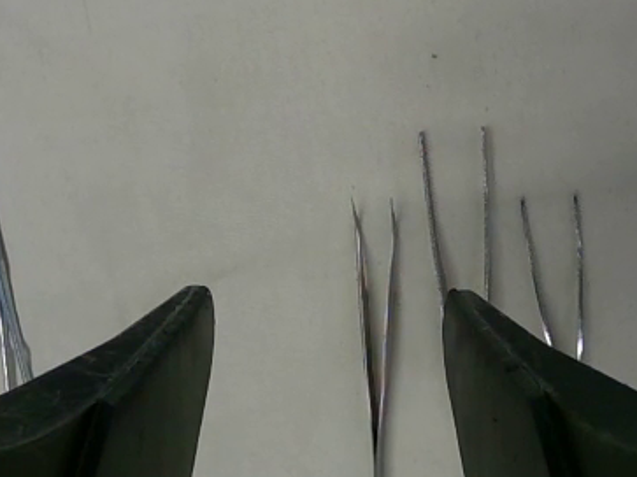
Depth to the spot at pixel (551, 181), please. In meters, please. Roughly 0.217 m.
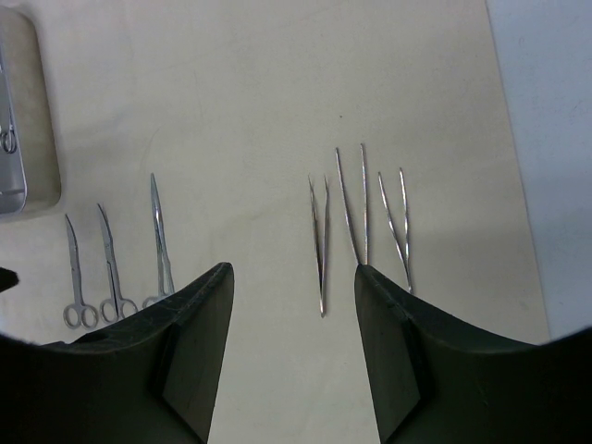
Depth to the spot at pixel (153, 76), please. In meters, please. Roughly 0.354 m.
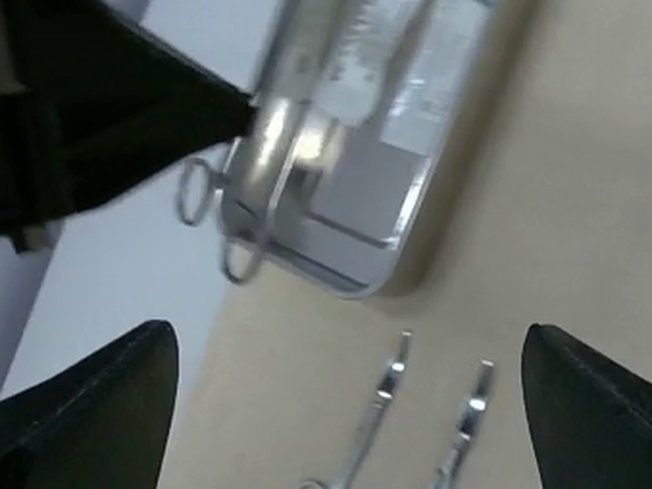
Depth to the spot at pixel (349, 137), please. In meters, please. Roughly 0.498 m.
